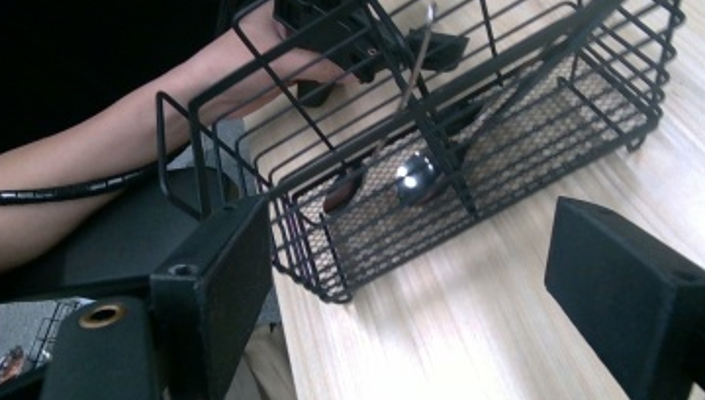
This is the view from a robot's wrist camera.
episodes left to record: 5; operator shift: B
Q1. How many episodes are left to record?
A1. 5 episodes

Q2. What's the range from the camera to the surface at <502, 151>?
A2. 0.272 metres.

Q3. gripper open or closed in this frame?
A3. It's open, with a wide gap between the jaws.

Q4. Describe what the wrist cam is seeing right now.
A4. A black wire basket holding shiny spoon-like utensils sits on a light wood-grain table, with a person's arm reaching in behind it and dark gripper jaws in the foreground.

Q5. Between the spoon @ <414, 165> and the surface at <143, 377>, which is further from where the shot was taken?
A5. The spoon @ <414, 165>.

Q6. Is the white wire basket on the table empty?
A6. The wire basket on the table is black, not white, and it has utensils in it.

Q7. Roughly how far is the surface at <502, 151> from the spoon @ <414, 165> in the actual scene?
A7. 0.064 metres.

